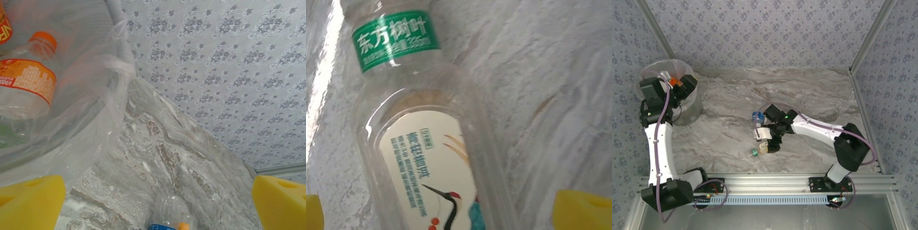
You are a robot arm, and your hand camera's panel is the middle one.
Give the up/down error between the gripper's forward axis and the green-labelled bottle at pixel (419, 141), measured in the wrist camera view.
Answer: Up 0.9 cm.
How far does the arm still need to advance before the fingertips are even with the green-labelled bottle at pixel (419, 141)?
Answer: 2.3 cm.
What is the lateral distance, with direction, from the gripper tips to the green-labelled bottle at pixel (419, 141)?
Answer: Left 0.7 cm.
